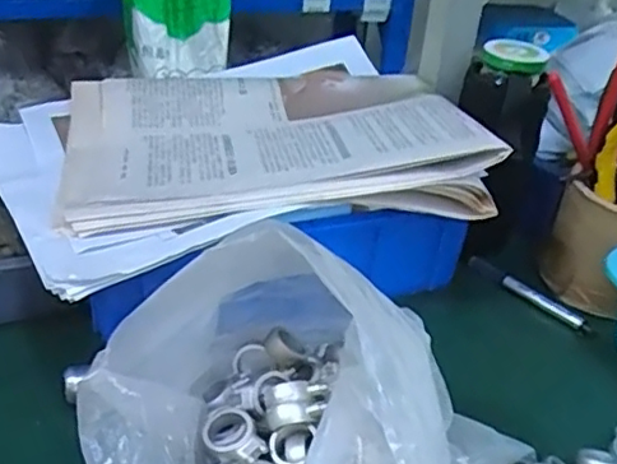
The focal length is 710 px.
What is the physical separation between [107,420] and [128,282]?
99 mm

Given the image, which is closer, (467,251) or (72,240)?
(72,240)

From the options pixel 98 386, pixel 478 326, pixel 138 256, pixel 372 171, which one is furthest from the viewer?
pixel 478 326

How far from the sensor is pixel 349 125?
1.657 ft

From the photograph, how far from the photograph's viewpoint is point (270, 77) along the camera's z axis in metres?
0.590

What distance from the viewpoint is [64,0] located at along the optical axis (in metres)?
2.484

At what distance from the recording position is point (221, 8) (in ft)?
5.445

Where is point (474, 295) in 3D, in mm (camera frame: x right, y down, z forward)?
(131, 50, 561)

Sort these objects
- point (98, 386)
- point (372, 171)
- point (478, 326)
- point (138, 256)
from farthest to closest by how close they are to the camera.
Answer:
point (478, 326), point (372, 171), point (138, 256), point (98, 386)

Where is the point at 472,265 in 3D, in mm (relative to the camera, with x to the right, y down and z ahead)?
(132, 27, 575)

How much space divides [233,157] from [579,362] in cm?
28.9

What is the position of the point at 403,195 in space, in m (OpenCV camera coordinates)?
(0.060, -0.023, 0.450)

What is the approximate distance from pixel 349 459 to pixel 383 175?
0.197m

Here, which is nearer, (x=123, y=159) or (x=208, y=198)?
(x=208, y=198)

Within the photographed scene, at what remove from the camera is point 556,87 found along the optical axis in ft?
1.591

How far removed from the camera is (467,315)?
55.2cm

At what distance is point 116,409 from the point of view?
310 millimetres

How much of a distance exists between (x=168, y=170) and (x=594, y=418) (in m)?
0.341

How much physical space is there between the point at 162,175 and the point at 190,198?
34 mm

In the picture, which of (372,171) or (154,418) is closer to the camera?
(154,418)

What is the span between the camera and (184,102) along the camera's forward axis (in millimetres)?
541

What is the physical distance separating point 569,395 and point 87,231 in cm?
35.1

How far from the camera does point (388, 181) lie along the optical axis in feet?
1.452
